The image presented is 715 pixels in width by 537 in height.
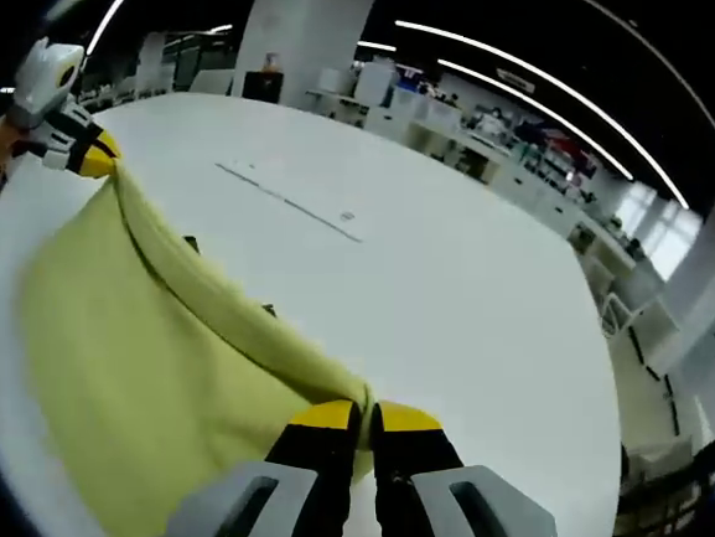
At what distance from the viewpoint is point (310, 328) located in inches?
7.58

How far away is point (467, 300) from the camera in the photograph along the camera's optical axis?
27.0 cm

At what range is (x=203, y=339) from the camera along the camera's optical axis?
135 mm

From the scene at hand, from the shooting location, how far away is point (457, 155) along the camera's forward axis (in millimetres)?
4268

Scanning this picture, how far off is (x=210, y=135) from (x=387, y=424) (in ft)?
2.130

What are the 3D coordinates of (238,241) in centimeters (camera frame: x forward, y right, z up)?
(24.4, -11.9, 2.8)

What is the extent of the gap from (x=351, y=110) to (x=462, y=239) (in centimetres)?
317.1

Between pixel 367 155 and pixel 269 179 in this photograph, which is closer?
pixel 269 179

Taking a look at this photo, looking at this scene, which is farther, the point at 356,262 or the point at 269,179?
the point at 269,179

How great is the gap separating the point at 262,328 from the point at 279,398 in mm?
39

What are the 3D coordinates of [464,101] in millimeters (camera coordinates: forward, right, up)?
(5054, 2557, 4091)

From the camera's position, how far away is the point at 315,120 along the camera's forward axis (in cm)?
79.0

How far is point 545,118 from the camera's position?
13.741ft

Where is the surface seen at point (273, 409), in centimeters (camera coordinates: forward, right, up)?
(11.7, -4.4, -7.2)

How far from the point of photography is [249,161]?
0.402 m

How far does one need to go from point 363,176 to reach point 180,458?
1.543 ft

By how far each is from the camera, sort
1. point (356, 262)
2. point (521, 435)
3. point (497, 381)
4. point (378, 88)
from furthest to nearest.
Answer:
point (378, 88)
point (356, 262)
point (497, 381)
point (521, 435)

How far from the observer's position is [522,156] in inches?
174.07

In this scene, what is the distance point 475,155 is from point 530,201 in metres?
3.012

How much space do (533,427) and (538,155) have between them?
19.843 feet

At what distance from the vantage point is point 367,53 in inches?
163.62

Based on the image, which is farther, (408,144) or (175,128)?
(408,144)

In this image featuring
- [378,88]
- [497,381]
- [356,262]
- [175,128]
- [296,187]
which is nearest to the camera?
[497,381]
